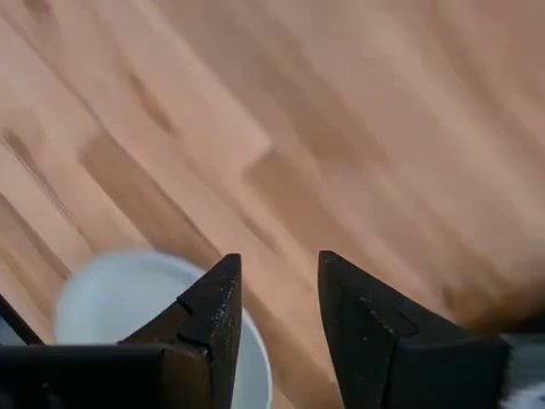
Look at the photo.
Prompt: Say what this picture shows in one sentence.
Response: A black two-fingered gripper is open above a wooden surface, with a pale round dish partly behind its left finger.

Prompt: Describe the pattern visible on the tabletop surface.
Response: Diagonal wood-grain strips

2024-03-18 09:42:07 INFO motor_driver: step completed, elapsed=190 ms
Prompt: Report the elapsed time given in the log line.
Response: 190 ms

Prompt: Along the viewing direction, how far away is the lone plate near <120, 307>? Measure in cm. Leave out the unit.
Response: 31.4

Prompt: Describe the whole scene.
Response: A wooden surface made of light and darker brown strips fills most of the view. A pale, rounded dish sits at the lower left, partly hidden behind the black fingers of an open gripper. Dark parts of the gripper run along the bottom edge.

